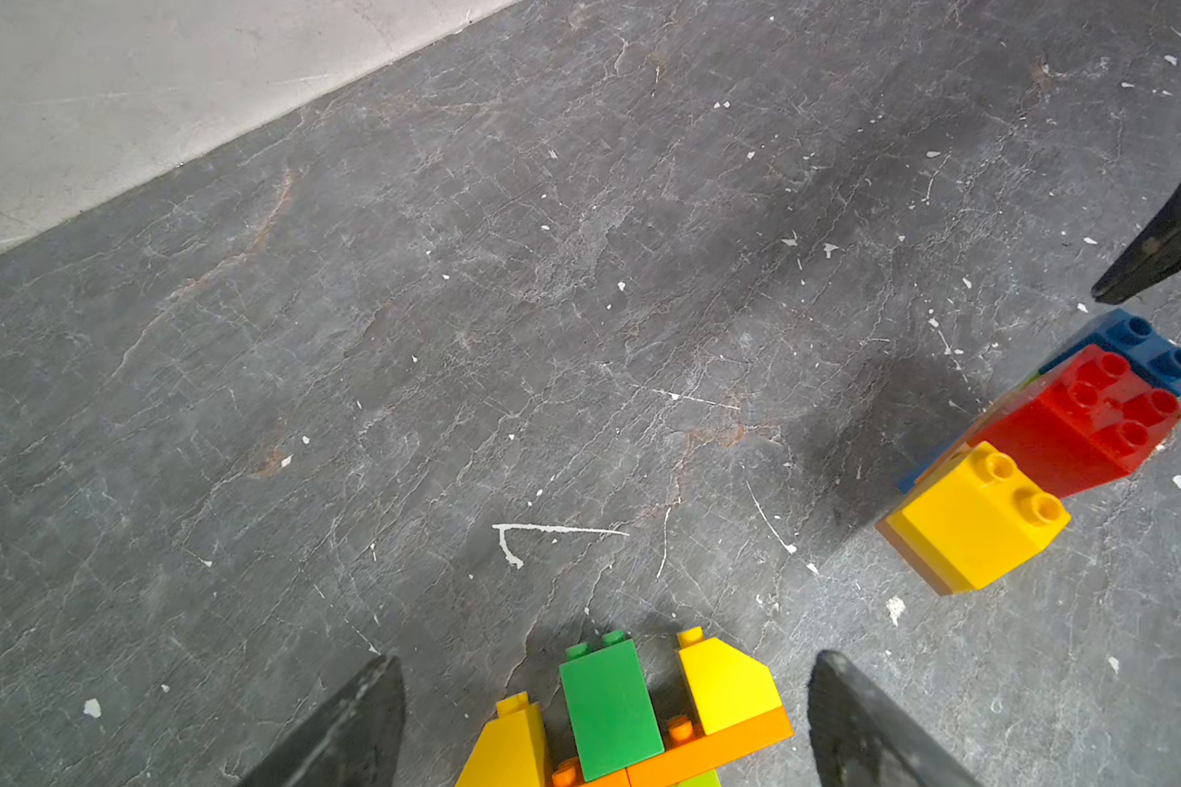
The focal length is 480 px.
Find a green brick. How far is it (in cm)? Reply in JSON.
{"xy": [602, 677], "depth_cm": 18.9}
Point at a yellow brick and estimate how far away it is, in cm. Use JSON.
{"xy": [501, 783], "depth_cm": 17.7}
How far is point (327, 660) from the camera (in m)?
0.226
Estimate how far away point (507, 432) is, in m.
0.266
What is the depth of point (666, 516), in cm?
24.3
